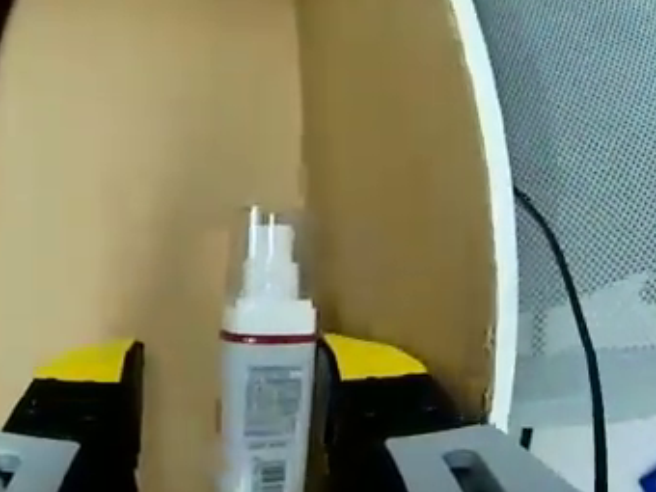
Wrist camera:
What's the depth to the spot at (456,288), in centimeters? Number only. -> 9.1
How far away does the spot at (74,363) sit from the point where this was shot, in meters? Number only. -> 0.085
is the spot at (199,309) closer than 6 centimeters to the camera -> no
